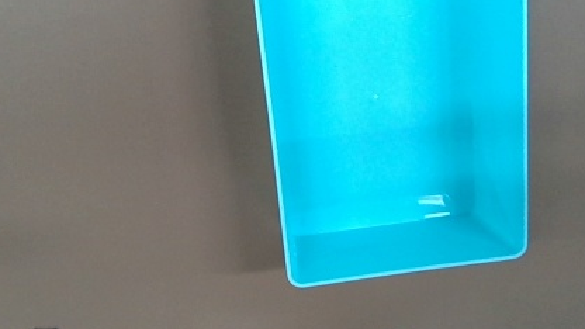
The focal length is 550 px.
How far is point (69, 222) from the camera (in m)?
0.618
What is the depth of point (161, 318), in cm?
65.1
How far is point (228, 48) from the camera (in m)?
0.580
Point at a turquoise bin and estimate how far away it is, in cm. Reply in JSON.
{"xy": [393, 33], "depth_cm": 58.1}
